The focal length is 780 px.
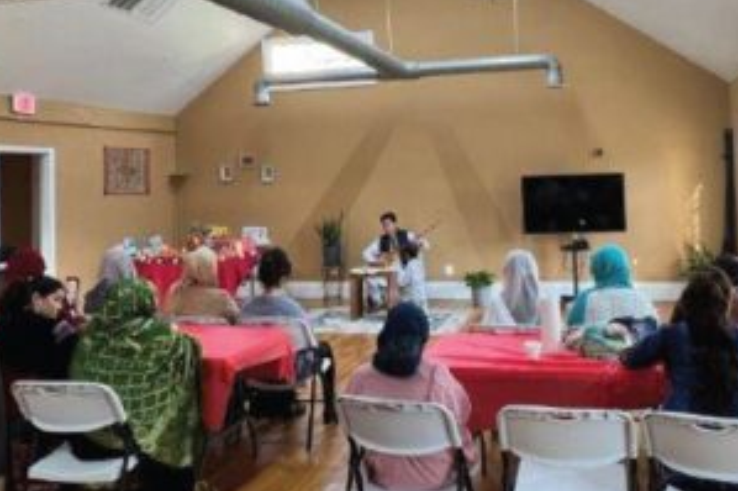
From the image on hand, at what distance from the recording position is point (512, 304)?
4573 millimetres

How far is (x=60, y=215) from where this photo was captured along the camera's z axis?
9.22 metres

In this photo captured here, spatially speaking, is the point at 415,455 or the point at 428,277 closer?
the point at 415,455

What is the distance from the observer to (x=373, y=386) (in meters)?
2.86

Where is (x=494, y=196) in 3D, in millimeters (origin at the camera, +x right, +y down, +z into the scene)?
(1674, -643, 10441)

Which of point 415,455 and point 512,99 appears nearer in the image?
point 415,455

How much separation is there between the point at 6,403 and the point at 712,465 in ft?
8.83

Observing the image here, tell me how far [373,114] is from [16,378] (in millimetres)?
7953

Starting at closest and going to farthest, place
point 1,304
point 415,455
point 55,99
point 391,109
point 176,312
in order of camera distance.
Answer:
point 415,455 < point 1,304 < point 176,312 < point 55,99 < point 391,109

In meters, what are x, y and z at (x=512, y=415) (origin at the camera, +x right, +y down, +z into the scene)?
(0.46, 0.55, 2.50)

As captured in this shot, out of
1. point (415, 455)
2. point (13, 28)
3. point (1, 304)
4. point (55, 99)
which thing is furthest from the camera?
point (55, 99)

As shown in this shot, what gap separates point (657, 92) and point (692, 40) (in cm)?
153

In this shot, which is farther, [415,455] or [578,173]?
[578,173]

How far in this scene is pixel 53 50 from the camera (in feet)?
26.5

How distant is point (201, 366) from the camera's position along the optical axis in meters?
3.50

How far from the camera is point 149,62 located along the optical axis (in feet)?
31.1

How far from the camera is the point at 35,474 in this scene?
2997 millimetres

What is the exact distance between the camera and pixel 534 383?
301 cm

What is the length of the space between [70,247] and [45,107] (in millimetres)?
1678

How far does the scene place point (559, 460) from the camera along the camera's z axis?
8.24ft

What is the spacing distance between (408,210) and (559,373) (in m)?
7.76

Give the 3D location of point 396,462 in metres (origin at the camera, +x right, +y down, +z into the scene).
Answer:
(0.10, 0.78, 2.75)

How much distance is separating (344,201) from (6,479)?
7970 mm
